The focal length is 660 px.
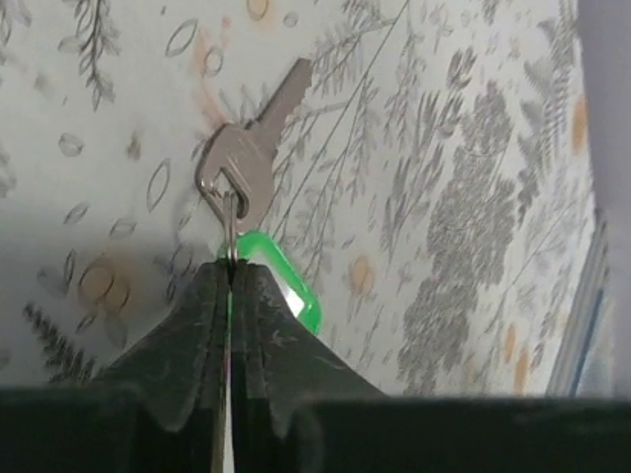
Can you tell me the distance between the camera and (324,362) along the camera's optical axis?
88 mm

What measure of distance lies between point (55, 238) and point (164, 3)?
0.175ft

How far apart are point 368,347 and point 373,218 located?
0.04 meters

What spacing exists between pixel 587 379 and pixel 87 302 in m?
0.54

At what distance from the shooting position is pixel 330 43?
18.7 cm

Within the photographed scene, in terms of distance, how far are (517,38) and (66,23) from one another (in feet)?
0.89

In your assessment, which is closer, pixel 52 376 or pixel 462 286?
pixel 52 376

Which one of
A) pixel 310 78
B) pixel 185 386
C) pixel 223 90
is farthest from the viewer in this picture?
pixel 310 78

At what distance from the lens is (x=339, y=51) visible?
192 mm

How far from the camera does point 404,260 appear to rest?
0.25m

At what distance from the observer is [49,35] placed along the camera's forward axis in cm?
10.9

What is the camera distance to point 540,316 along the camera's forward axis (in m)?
0.44

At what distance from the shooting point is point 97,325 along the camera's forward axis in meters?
0.13

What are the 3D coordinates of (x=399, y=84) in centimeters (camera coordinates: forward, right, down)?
(22.8, 2.8, -5.3)

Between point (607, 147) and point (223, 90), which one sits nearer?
point (223, 90)

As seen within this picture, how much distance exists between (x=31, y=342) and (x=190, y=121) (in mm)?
57

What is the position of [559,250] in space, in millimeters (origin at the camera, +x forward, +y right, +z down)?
(463, 163, 9)

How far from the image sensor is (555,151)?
0.42m

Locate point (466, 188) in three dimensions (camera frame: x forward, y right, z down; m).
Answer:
(0.296, 0.066, -0.022)

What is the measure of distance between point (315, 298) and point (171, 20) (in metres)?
0.09

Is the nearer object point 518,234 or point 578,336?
point 518,234

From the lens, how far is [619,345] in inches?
27.82

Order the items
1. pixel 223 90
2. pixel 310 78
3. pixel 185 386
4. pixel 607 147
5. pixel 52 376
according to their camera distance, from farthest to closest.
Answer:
pixel 607 147, pixel 310 78, pixel 223 90, pixel 52 376, pixel 185 386
